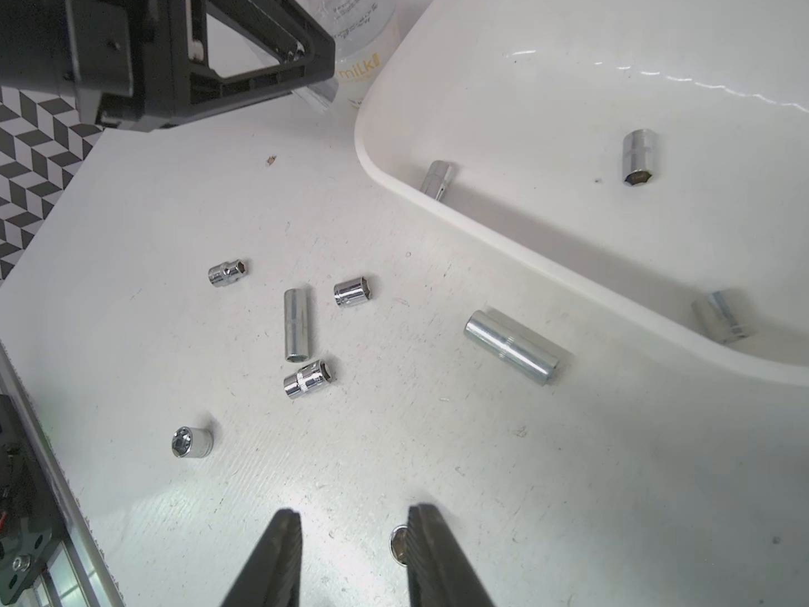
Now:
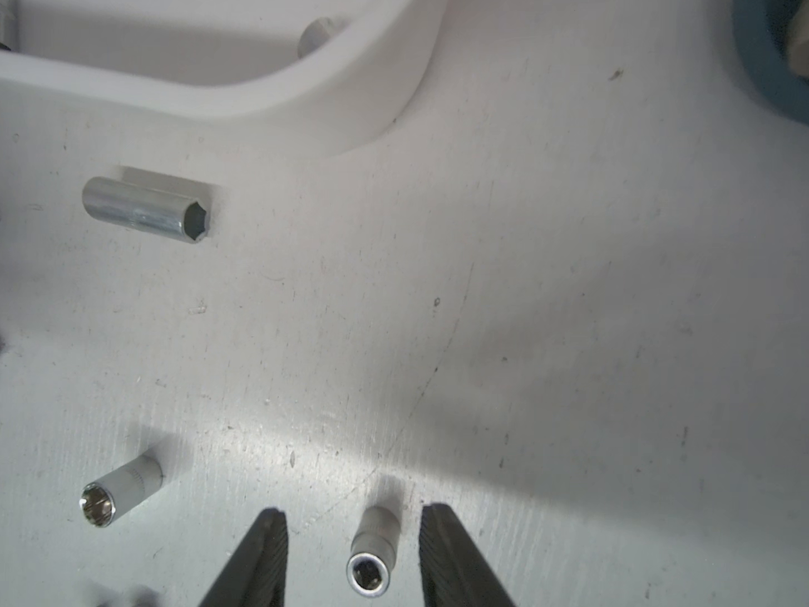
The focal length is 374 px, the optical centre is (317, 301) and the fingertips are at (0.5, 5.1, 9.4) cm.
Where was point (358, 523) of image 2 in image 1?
out of view
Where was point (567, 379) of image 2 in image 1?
out of view
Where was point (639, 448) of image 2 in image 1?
out of view
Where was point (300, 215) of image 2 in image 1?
[645, 407]
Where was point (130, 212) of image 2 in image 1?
[498, 345]
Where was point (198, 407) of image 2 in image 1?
[489, 507]
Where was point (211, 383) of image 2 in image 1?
[509, 494]
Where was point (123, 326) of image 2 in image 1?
[443, 413]
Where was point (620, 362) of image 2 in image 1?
out of view
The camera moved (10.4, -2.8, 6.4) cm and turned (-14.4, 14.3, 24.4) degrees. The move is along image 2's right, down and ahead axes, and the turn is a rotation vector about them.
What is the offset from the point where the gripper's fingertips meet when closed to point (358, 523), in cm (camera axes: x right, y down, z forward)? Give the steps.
Same point in image 1: out of view, so can't triangulate
Estimated depth ≈ 13.6 cm
Right of the camera ≈ 1.5 cm
Down from the camera ≈ 7.5 cm
Offset = (right, down, depth) − fingertips = (1.5, 7.5, 13.6) − (0.5, 5.1, 9.4) = (1.0, 2.4, 4.2) cm
Between the fingers? no
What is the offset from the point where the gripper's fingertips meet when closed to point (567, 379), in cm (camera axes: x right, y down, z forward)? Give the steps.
Same point in image 1: out of view, so can't triangulate
Estimated depth ≈ 11.8 cm
Right of the camera ≈ 7.9 cm
Down from the camera ≈ 2.3 cm
Offset = (right, down, depth) − fingertips = (7.9, 2.3, 11.8) − (0.5, 5.1, 9.4) = (7.4, -2.8, 2.4) cm
Between the fingers? no
